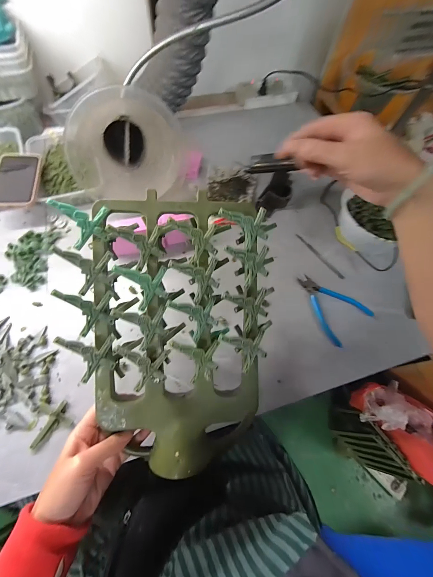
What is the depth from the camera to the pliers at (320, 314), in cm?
47.6
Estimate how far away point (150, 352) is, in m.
0.276
